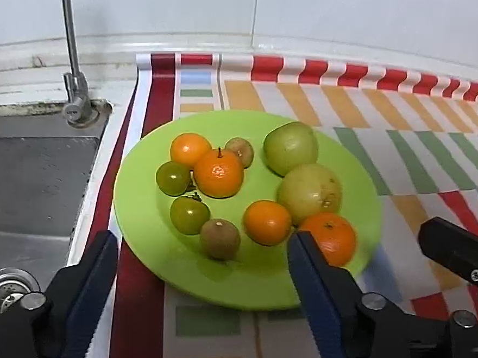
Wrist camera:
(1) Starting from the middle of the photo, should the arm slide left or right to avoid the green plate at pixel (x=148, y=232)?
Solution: Right.
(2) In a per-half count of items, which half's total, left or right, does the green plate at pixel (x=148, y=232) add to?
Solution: Left.
